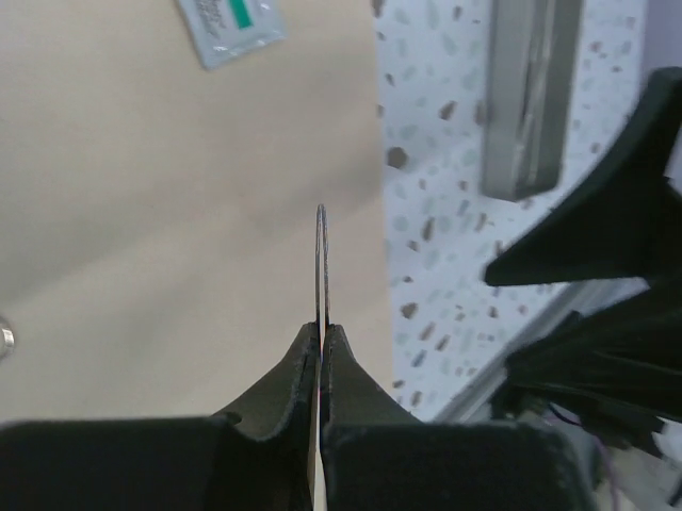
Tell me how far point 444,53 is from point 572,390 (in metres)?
0.24

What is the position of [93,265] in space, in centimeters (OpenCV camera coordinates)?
(-11.7, 0.3, 18.9)

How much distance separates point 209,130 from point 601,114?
47.2 centimetres

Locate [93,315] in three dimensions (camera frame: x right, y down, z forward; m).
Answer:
(-0.120, 0.027, 0.194)

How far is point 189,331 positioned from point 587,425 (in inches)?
17.38

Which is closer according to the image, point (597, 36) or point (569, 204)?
point (569, 204)

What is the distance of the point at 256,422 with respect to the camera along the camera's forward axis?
0.07m

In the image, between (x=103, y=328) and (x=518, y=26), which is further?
(x=518, y=26)

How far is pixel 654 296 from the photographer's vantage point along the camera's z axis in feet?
0.46

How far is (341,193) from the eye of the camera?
26.8cm

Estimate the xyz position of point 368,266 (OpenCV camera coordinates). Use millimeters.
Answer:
(15, 5, 301)

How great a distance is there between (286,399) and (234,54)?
7.14 inches

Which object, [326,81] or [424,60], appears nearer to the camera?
[326,81]

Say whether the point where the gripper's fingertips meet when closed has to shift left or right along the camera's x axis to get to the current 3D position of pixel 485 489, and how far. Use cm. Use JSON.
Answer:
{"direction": "right", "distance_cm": 1.8}

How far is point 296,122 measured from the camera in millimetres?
235

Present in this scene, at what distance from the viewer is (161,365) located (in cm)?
22.1

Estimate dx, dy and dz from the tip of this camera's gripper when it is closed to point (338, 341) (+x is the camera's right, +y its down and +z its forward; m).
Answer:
(0.005, -0.001, -0.027)

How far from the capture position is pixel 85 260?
0.19 metres

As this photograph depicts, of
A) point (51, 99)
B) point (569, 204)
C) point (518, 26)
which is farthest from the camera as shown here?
point (518, 26)

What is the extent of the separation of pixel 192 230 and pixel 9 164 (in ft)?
0.25

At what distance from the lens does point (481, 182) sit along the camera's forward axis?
0.37 metres

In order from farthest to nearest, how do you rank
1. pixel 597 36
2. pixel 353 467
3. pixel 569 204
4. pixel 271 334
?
pixel 597 36, pixel 271 334, pixel 569 204, pixel 353 467

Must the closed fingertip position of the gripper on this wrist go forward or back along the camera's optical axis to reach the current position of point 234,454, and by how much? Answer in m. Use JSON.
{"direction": "back", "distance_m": 0.111}

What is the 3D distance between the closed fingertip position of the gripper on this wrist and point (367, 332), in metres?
0.17

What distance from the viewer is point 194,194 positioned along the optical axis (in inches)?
8.23

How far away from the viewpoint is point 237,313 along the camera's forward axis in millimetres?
242

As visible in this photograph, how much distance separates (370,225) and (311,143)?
7.5 centimetres
